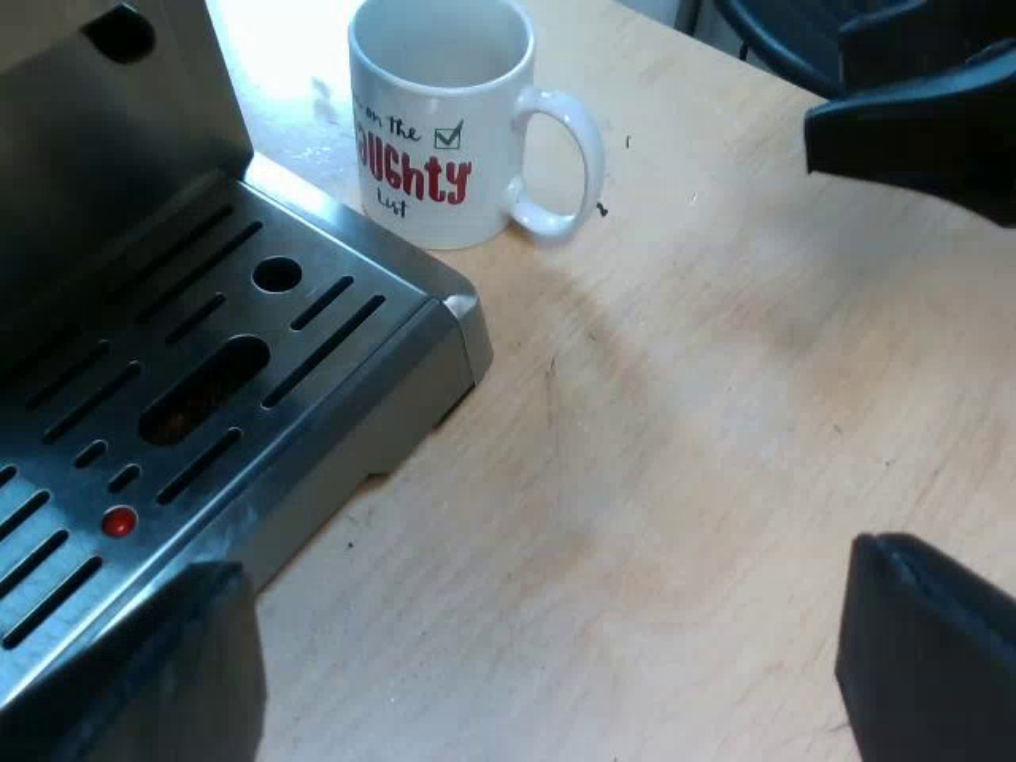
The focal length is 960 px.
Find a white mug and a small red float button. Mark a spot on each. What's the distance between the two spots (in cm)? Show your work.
White mug: at (445, 121), depth ≈ 40.2 cm
Small red float button: at (118, 519), depth ≈ 31.3 cm
Offset across the image ≈ 18.4 cm
Depth offset = 40.2 − 31.3 = 8.9 cm
Distance = √(offset across the image² + depth offset²) = √(18.4² + 8.9²) = 20.4 cm
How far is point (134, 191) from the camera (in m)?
0.369
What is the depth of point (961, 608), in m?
0.094
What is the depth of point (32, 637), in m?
0.288
